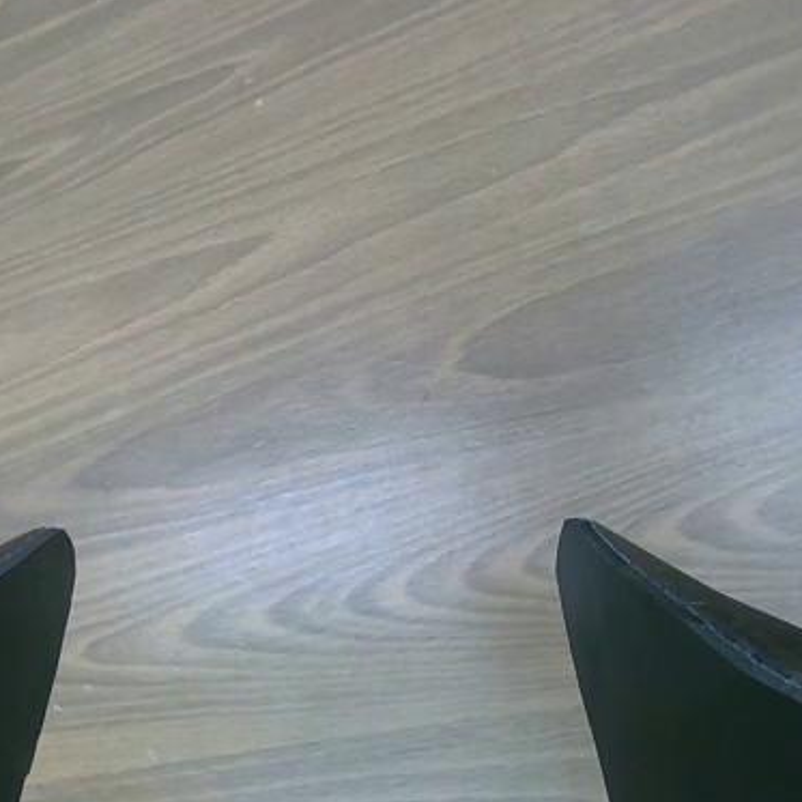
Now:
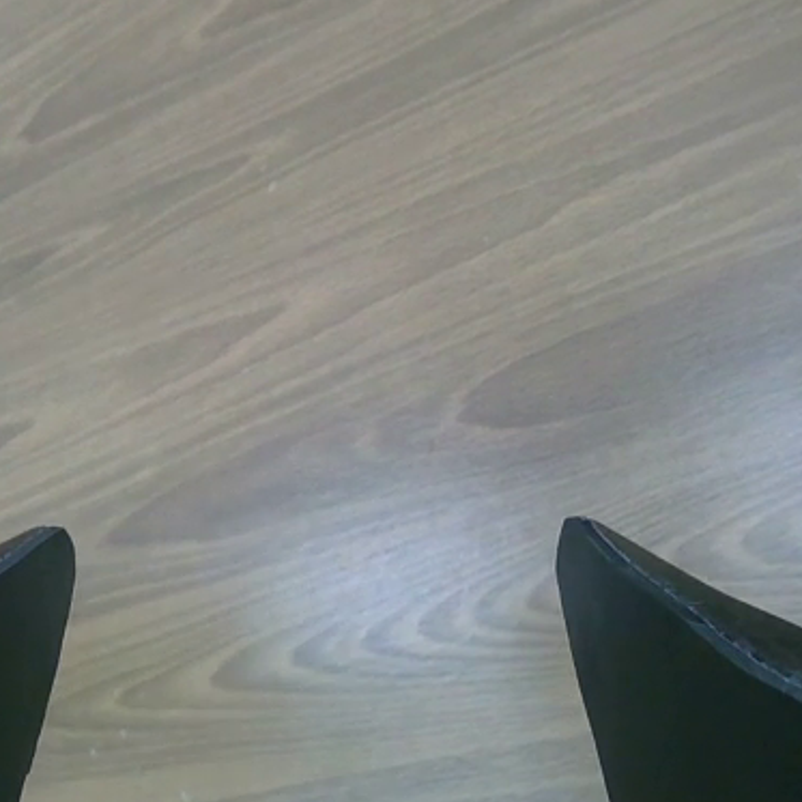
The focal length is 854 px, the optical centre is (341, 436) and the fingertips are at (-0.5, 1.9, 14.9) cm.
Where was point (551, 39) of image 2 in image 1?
out of view
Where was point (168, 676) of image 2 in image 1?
[136, 630]
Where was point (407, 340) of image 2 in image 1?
[403, 279]
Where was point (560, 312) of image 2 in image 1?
[572, 254]
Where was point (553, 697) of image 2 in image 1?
[544, 667]
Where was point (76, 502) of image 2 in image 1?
[39, 441]
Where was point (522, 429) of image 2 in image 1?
[526, 381]
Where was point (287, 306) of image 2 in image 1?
[272, 236]
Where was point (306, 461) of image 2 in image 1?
[289, 406]
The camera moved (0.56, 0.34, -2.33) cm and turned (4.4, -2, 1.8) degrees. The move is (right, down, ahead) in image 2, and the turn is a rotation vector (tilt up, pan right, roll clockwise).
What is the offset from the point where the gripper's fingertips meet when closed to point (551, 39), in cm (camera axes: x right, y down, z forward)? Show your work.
Same point in image 1: out of view, so can't triangulate
Depth ≈ 31.2 cm
Right of the camera = (x - centre x) × depth / focal length = (551 - 341) × 31.2 / 854 = 7.7 cm
Down from the camera = (y - centre y) × depth / focal length = (39 - 436) × 31.2 / 854 = -14.5 cm
Offset = (right, down, depth) - fingertips = (7.7, -14.5, 31.2) - (-0.5, 1.9, 14.9) = (8.2, -16.4, 16.3) cm
Between the fingers? no
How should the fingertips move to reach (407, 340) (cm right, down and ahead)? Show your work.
Same point in image 1: (403, 279)
Lens distortion: small
Without the rotation = (403, 279) rotated by (-4.4, 2, -1.8) degrees = (428, 343)
Disparity in x = 428 - 407 = 21 px
Pixels from centre = 428 - 341 = 87 px
Depth = (focal length × move right - pixels from centre × move ahead) / disparity = (854 × 0.56 - 87 × (-2.33)) / 21 = (478.24 - (-202.71)) / 21 = 680.95 / 21 = 32.4 cm
Right of the camera = (x - centre x) × depth / focal length = (407 - 341) × 32.4 / 854 = 2.5 cm
Down from the camera = (y - centre y) × depth / focal length = (340 - 436) × 32.4 / 854 = -3.6 cm
Offset = (right, down, depth) - fingertips = (2.5, -3.6, 32.4) - (-0.5, 1.9, 14.9) = (3.0, -5.5, 17.5) cm
Between the fingers? no
